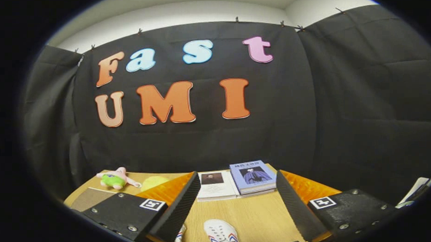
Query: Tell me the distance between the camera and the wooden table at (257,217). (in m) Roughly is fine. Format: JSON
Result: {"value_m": 0.39}
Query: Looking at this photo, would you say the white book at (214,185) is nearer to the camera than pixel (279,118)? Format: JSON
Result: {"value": true}
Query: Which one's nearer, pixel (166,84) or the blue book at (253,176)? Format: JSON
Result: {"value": "blue book at (253,176)"}
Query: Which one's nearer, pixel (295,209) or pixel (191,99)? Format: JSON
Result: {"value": "pixel (295,209)"}
